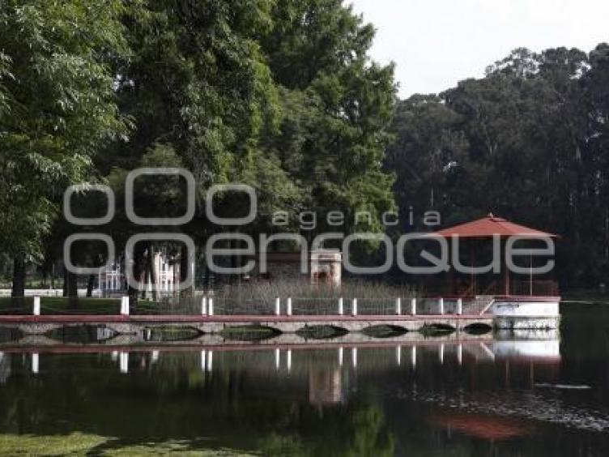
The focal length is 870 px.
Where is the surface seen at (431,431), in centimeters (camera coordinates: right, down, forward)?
(208, 333, 1437)

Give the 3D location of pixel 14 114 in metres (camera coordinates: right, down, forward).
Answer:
(-4.09, -1.60, 12.26)

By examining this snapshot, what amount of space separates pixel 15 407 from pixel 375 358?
44.3 feet

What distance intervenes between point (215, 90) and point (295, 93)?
25.9 metres

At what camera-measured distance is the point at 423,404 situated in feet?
57.2

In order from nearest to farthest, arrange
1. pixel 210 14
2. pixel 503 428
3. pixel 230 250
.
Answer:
pixel 503 428 < pixel 210 14 < pixel 230 250

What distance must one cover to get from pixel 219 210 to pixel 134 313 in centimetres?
612

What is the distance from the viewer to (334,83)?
4693cm

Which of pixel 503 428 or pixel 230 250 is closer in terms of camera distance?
pixel 503 428

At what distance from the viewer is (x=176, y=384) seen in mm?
19540

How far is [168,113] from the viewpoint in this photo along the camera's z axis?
19226mm

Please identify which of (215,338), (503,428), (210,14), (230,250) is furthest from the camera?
(230,250)

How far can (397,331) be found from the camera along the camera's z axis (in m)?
39.3

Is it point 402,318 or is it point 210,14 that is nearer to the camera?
point 210,14

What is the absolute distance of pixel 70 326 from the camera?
34312 mm

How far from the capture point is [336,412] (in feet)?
52.6

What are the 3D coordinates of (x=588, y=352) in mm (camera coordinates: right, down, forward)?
(9847, 4313, 30437)

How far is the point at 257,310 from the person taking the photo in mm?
37663

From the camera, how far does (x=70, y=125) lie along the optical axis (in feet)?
42.7

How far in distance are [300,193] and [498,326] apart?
11.6m

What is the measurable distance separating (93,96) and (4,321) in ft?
68.8

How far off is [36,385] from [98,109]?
8024 millimetres

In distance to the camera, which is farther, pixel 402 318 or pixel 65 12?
pixel 402 318
